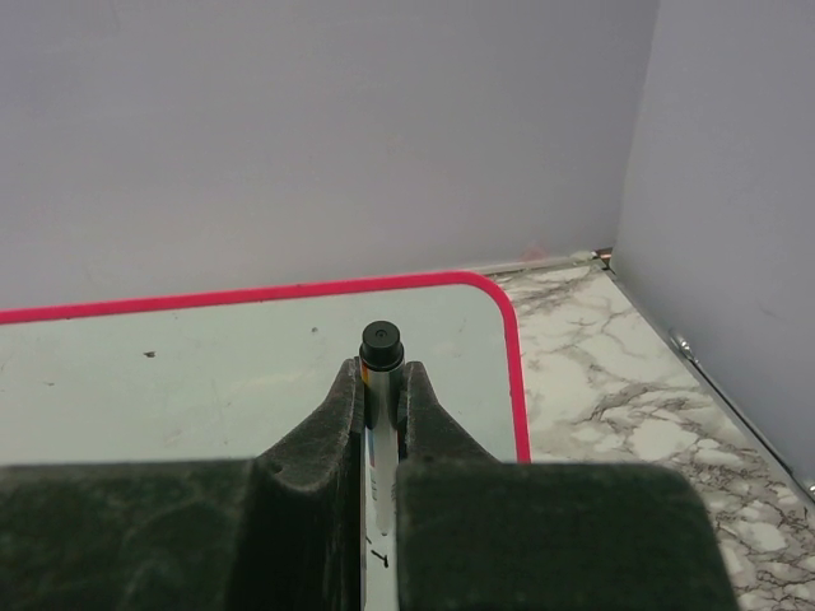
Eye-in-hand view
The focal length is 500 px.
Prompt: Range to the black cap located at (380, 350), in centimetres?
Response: It's 12.1 centimetres away.

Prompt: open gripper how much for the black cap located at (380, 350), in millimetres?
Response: Maybe 10 millimetres.

